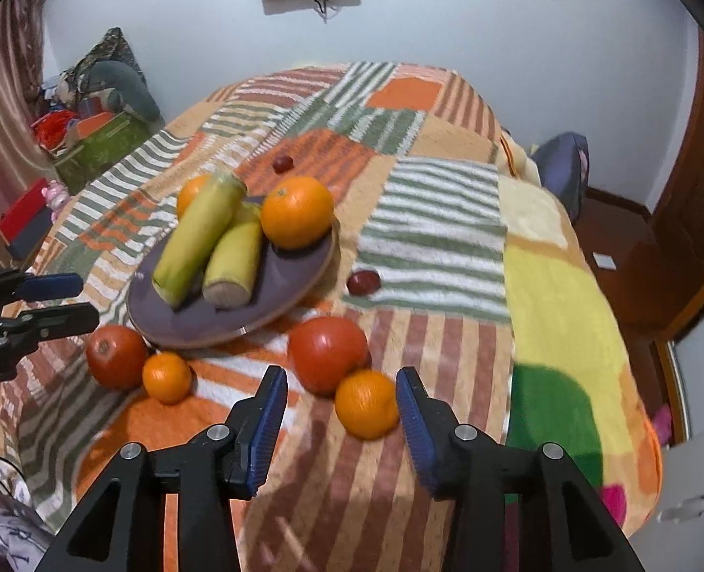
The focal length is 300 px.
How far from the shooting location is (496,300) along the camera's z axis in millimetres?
215

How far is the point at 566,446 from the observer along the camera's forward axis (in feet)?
0.460

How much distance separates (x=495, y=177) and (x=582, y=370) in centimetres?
24.6

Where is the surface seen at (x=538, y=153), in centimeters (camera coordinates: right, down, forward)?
(89.0, -64.2, 113.7)

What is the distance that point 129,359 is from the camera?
0.521ft

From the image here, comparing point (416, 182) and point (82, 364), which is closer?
point (82, 364)

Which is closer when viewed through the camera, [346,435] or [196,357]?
[346,435]

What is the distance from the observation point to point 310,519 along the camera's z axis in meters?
0.115

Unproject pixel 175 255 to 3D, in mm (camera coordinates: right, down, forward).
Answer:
(-135, -25, 203)

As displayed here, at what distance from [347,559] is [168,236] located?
1.052 feet

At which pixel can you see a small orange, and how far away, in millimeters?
(366, 404), 148 millimeters

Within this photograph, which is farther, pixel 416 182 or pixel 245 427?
pixel 416 182

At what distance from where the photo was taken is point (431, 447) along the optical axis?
73mm

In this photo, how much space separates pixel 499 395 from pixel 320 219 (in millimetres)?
181

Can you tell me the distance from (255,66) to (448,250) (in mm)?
1404

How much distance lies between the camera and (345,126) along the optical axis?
0.404m

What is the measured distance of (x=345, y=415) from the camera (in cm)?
15.0

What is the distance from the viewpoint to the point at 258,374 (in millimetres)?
179
